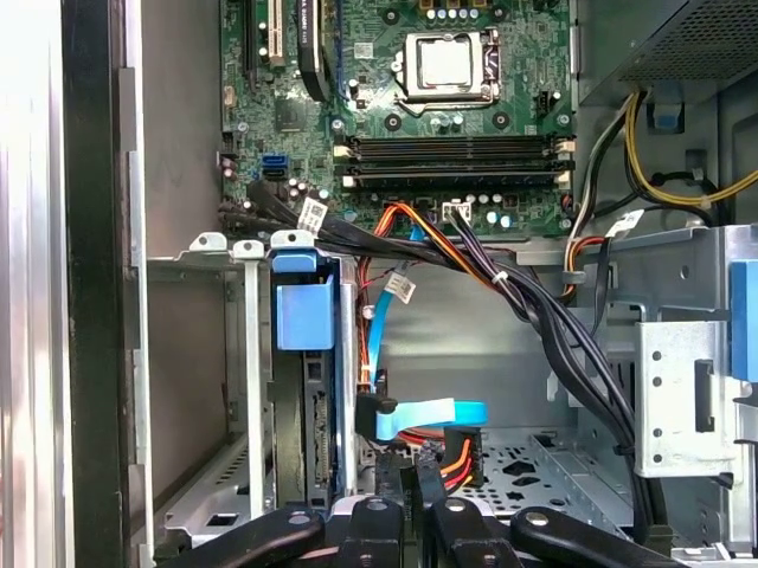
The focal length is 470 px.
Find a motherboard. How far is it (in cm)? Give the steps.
Location: (367, 105)
Edges: (223, 120), (572, 120)
Apparent size = 572 - 223 = 349 px
Real size ~ 24.4 cm
Depth = focal length * real size / apparent size = 470 * 24.4 / 349 = 32.9 cm
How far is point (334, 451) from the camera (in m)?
0.200
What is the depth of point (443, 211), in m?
0.306
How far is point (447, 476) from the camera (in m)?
0.176
